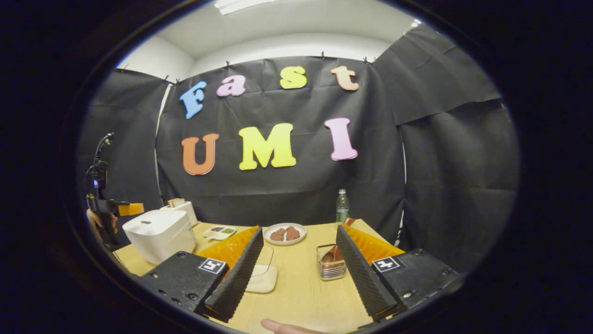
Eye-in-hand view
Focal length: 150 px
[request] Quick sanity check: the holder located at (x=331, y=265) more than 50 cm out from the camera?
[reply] no
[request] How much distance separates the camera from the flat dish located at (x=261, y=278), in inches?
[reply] 12.1 in
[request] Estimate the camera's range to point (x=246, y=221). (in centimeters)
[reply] 85.1 cm
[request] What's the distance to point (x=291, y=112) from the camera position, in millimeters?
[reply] 905 mm
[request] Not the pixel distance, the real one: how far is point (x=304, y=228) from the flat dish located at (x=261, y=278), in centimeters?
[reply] 38.3 cm
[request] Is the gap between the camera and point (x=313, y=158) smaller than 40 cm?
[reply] no
